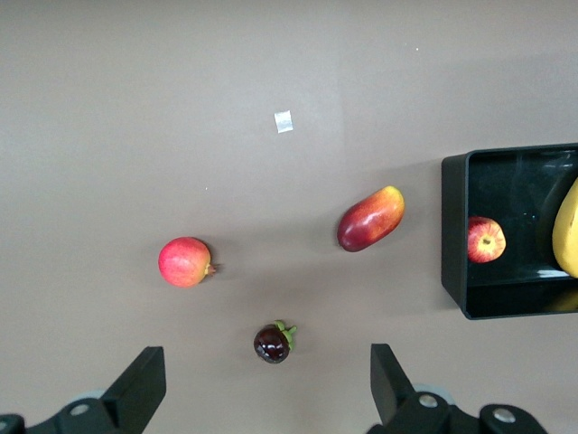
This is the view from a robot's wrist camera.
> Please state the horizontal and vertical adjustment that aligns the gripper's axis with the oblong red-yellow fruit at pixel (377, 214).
It's 0.136 meters to the right and 0.040 meters up in the gripper's frame.
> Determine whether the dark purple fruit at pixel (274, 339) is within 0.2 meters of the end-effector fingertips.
no
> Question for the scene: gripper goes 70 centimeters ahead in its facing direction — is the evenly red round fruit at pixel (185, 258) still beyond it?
no
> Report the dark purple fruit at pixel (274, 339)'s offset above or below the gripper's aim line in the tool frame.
For the arm to point straight at the dark purple fruit at pixel (274, 339), its up/down shift in the gripper's frame is 0.160 meters down.
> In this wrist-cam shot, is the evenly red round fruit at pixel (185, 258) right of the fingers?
no
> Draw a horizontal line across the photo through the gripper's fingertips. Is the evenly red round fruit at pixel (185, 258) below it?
No.
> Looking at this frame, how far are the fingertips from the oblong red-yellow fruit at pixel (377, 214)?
Looks like 0.383 meters.
